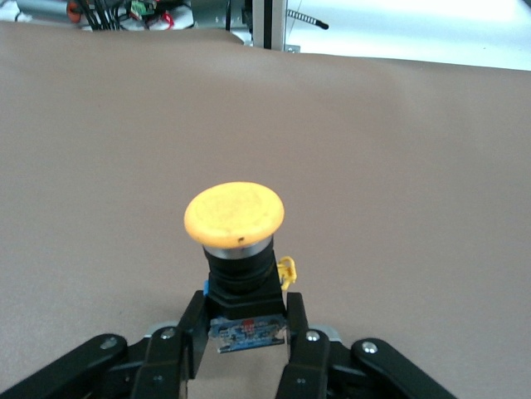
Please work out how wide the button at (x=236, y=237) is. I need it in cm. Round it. 4 centimetres
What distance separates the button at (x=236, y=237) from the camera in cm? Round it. 11 centimetres
